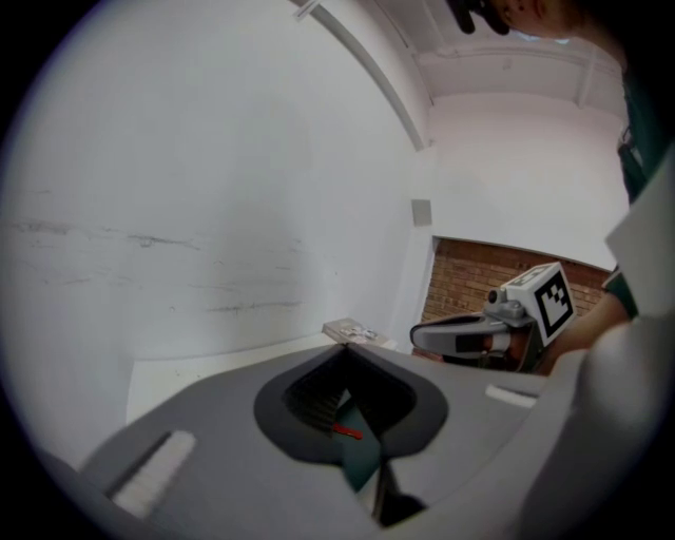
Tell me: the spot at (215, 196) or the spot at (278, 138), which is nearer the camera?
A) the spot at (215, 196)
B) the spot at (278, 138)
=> A
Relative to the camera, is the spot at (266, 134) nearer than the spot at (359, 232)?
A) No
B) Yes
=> B
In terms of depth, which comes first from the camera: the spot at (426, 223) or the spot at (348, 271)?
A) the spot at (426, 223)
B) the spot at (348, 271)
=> B
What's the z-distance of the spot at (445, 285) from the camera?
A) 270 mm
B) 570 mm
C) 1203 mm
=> C
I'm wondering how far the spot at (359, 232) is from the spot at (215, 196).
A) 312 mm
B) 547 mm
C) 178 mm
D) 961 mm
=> B
